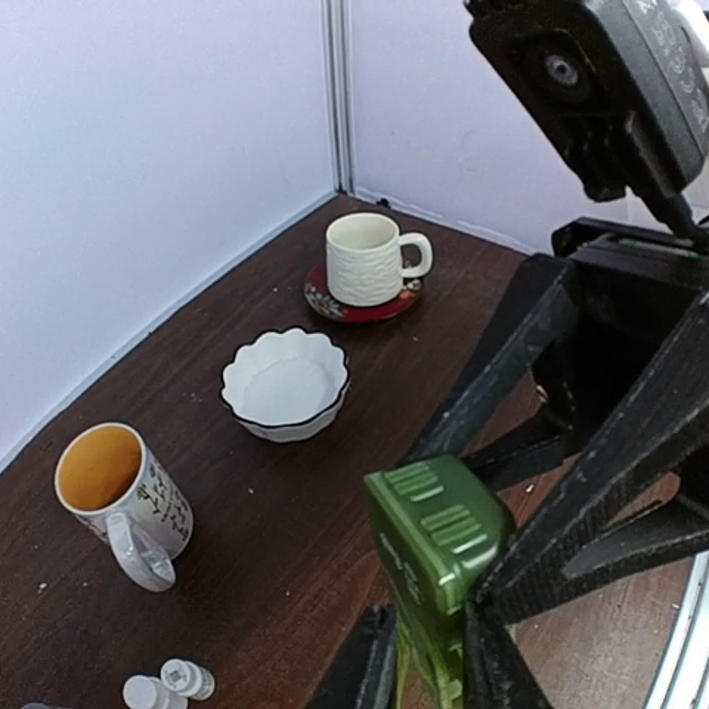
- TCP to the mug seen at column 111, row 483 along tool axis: 24 cm
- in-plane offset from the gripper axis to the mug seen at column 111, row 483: left: 29 cm / down: 16 cm
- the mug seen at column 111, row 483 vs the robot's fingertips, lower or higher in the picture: higher
